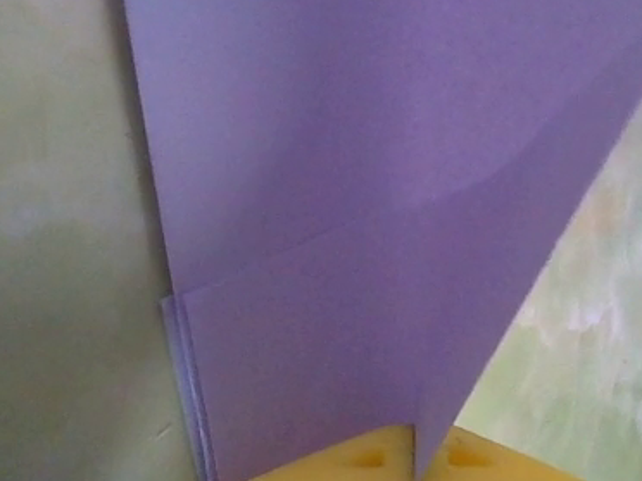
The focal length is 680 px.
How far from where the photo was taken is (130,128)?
7.1cm

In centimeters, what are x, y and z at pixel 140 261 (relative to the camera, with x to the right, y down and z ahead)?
(-1.8, 0.2, 7.3)

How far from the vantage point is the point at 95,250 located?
0.228 ft

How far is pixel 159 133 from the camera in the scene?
7.3 cm

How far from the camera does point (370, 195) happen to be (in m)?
0.101

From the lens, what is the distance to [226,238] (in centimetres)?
8.2

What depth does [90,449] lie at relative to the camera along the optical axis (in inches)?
2.79

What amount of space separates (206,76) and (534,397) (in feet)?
0.340

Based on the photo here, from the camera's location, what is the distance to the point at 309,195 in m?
0.092

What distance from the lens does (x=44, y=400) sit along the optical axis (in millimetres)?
67

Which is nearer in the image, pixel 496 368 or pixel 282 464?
pixel 282 464

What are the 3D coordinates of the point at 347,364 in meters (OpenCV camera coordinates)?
(0.004, 0.017, 0.097)

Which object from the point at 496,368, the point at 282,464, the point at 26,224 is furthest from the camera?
the point at 496,368

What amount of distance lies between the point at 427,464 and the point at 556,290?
3.42 inches

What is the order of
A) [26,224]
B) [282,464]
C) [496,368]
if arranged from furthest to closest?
1. [496,368]
2. [282,464]
3. [26,224]

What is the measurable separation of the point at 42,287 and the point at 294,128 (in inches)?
1.47

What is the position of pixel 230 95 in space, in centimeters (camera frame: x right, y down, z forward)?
(-1.0, -1.7, 8.1)

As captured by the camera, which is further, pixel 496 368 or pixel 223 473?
pixel 496 368

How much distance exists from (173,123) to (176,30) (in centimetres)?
1.0

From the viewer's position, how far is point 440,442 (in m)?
0.081

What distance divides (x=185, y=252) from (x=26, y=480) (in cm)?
2.6

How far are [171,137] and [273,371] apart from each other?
0.032 meters

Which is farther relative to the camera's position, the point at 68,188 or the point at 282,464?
the point at 282,464
